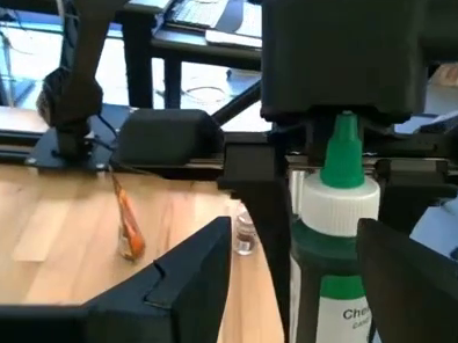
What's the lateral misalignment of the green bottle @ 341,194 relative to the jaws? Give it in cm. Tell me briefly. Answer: That's 1.8 centimetres to the right.
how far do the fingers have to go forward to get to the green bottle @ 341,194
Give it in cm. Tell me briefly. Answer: About 2.1 centimetres, forward only.
